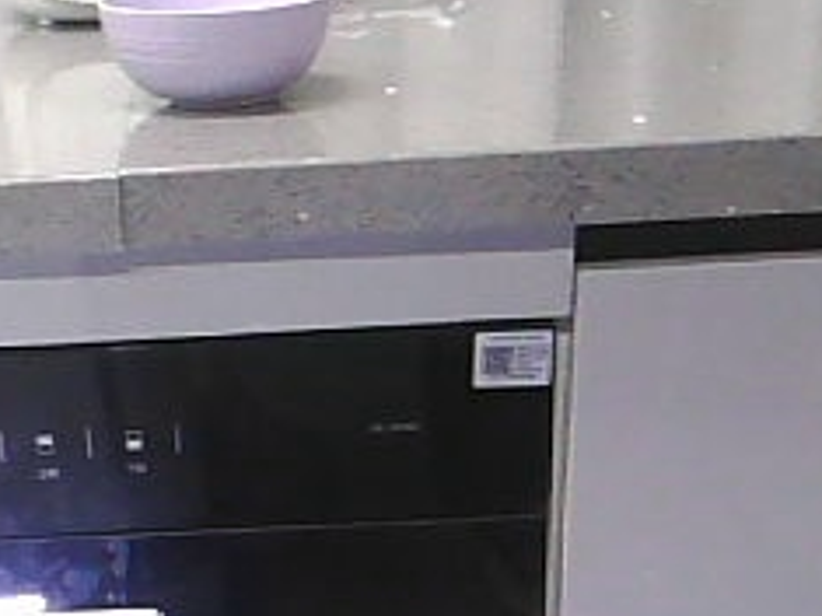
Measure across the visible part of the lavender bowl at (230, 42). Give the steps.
Physical size ≈ 11.4 cm
Endpoints: (110, 42), (320, 42)
Apparent size = 320 - 110 = 210 px
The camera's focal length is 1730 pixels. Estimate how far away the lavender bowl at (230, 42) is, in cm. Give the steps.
Depth = focal length × physical size / apparent size = 1730 × 11.4 / 210 = 93.9 cm
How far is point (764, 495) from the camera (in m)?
0.923
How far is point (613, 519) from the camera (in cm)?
93.0
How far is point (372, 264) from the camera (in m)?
0.871
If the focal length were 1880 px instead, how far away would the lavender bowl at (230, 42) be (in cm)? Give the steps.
Depth = focal length × physical size / apparent size = 1880 × 11.4 / 210 = 102.1 cm
